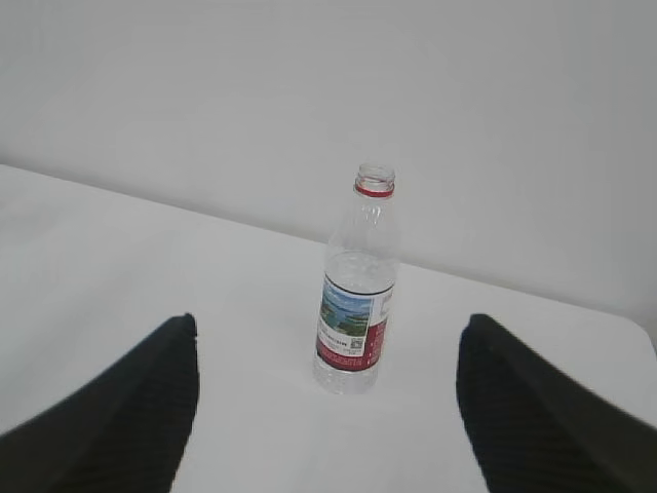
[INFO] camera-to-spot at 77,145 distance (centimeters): 78.4
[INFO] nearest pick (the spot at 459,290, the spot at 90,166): spot at 459,290
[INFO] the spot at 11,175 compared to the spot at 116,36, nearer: spot at 116,36
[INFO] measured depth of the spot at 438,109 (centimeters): 59.5
